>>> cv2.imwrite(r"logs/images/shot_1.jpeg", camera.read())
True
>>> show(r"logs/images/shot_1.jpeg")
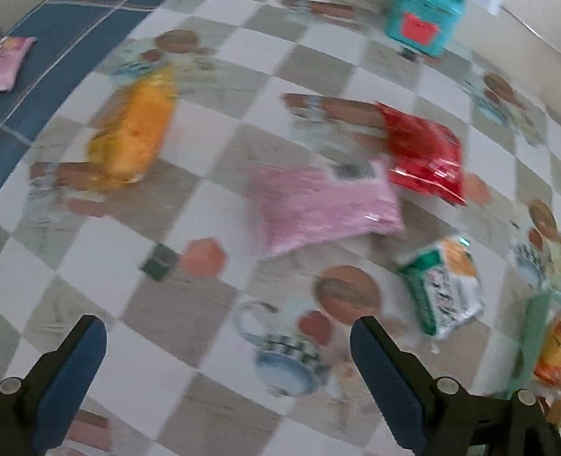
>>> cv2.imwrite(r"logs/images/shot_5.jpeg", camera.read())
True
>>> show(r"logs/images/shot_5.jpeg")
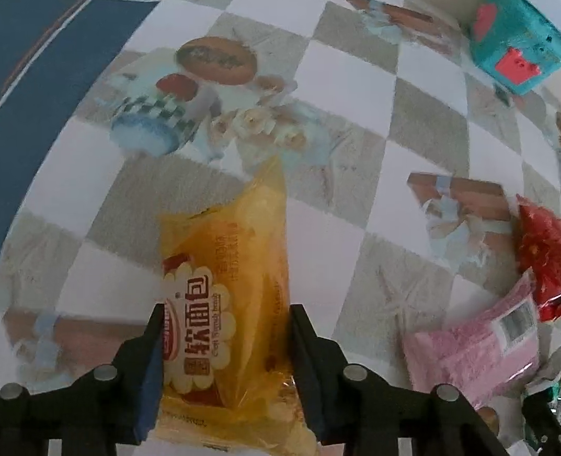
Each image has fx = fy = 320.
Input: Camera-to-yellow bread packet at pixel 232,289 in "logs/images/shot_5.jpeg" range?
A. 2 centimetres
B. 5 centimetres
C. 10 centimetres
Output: C.
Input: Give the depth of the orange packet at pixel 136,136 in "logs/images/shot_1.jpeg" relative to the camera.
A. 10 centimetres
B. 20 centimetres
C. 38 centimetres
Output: B.
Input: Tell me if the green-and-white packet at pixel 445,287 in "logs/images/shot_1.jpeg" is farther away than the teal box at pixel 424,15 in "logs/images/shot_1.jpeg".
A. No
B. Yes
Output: A.
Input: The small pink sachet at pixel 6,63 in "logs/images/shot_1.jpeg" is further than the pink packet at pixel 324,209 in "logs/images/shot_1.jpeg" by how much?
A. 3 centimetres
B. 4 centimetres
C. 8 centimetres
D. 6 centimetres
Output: B.
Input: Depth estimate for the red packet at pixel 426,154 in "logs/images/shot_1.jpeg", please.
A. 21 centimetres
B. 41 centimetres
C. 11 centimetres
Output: A.
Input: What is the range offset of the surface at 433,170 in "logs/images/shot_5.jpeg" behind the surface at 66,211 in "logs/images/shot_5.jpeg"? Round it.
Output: 5 centimetres
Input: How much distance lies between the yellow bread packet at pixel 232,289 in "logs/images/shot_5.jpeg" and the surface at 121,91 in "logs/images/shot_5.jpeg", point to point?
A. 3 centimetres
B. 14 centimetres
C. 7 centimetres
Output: B.
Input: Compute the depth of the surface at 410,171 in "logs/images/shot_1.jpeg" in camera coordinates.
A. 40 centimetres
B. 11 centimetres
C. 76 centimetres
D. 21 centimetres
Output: D.
